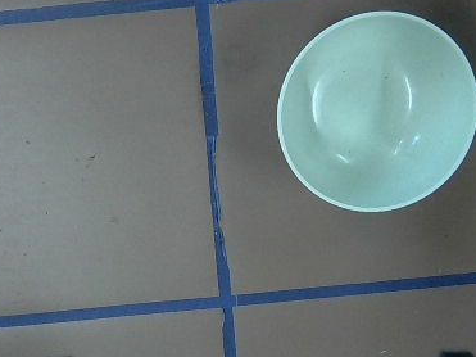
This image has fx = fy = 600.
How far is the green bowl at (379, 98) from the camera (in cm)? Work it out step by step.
True span ≈ 13.6 cm
Edges: (377, 12), (377, 211)
Apparent span = 211 - 12 = 199 px
Depth = focal length · true span / apparent span = 600 · 13.6 / 199 = 41.0 cm
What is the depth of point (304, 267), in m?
0.48
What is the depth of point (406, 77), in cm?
44.2
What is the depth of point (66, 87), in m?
0.45
